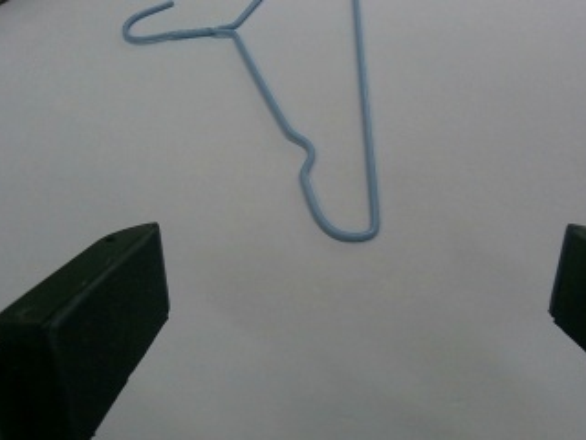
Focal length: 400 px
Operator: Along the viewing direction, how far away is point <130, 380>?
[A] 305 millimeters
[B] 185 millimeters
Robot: B
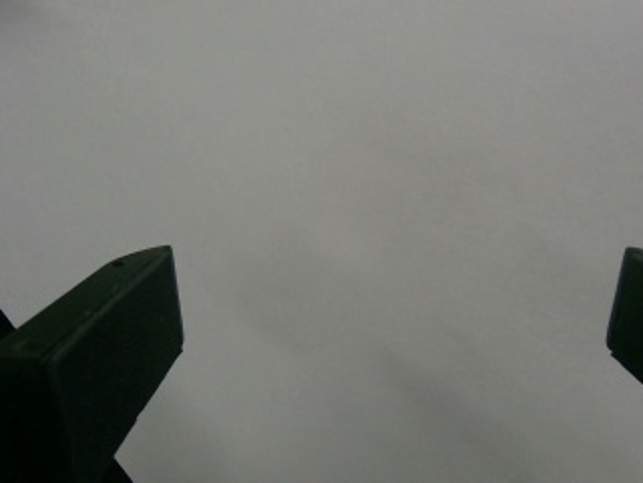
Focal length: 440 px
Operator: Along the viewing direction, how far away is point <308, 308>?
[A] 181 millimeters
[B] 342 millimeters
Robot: A
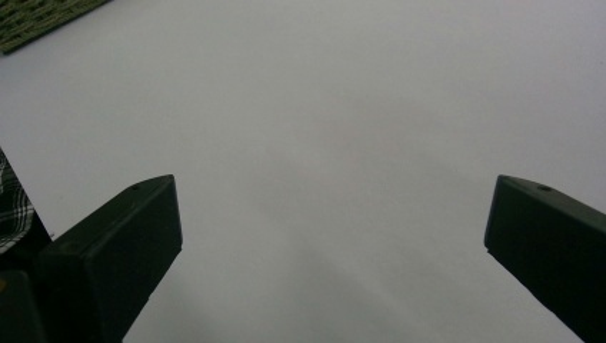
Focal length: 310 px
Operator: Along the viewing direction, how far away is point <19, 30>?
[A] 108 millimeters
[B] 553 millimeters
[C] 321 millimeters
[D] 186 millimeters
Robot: C
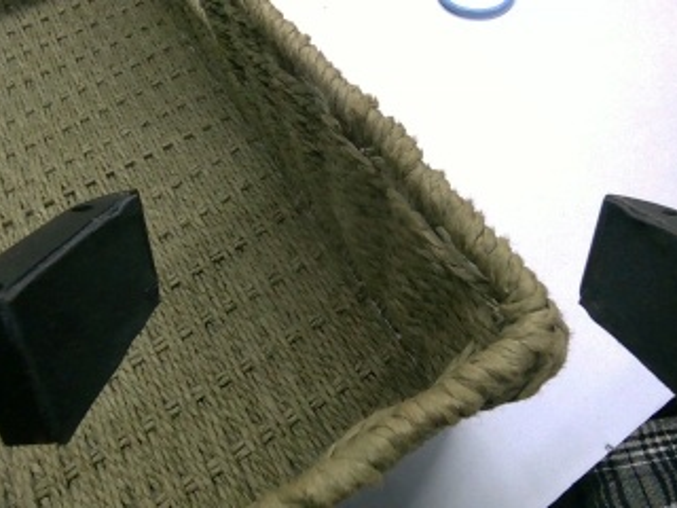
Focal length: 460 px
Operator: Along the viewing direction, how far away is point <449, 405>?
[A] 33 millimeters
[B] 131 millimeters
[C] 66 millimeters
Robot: C
